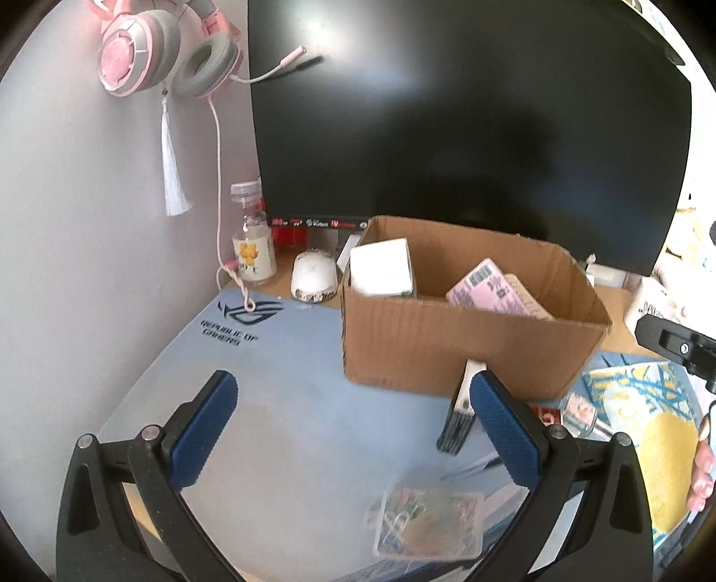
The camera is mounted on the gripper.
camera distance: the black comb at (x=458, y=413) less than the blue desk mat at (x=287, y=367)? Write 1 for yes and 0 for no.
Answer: 1
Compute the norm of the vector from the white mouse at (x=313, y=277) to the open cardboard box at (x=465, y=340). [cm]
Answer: 22.0cm
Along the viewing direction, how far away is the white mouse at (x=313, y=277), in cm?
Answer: 35.1cm
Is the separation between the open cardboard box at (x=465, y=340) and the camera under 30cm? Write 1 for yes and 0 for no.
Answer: 1
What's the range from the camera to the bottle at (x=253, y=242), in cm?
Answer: 33.4cm
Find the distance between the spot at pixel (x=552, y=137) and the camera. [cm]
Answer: 20.2cm
